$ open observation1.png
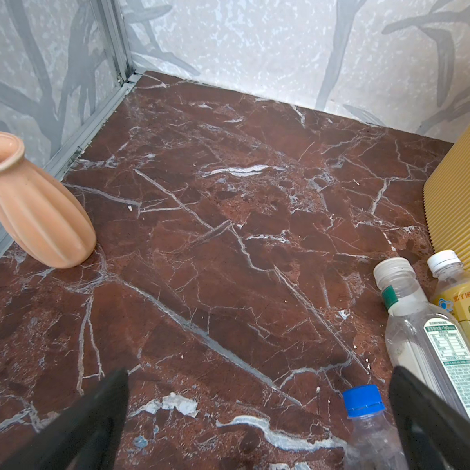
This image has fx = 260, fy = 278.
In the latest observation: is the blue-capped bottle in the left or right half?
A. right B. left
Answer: A
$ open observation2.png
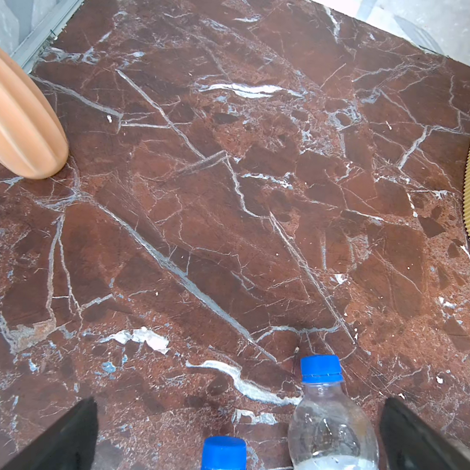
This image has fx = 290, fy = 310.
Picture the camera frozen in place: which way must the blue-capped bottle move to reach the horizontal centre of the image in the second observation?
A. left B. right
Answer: A
